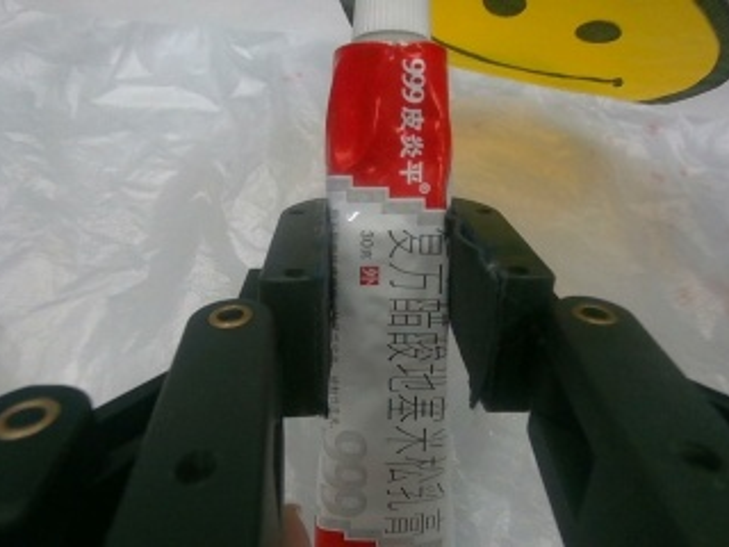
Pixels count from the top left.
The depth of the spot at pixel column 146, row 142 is 182 millimeters.
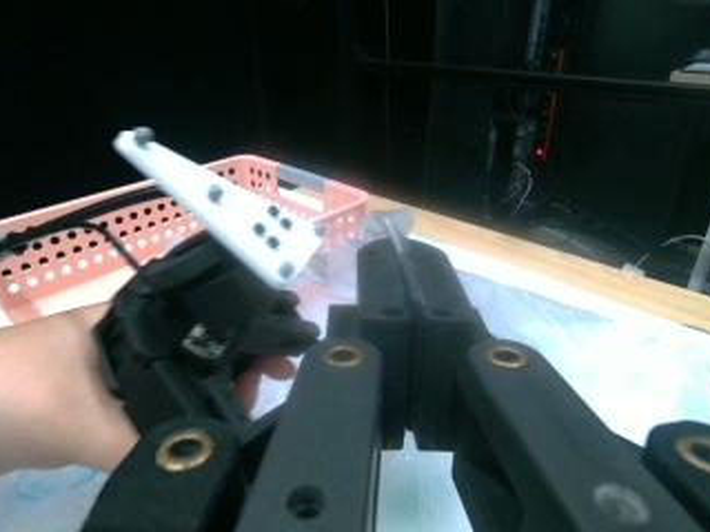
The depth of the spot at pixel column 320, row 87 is 1431 millimeters.
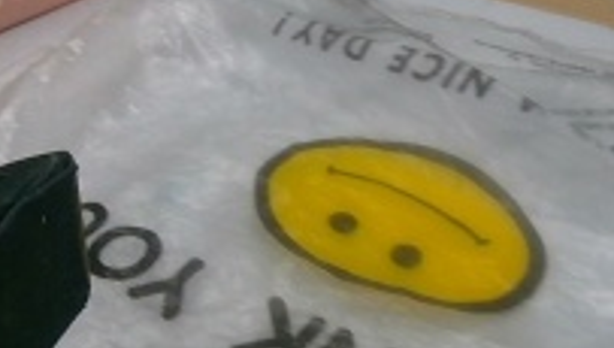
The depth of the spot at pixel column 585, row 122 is 279 millimeters.
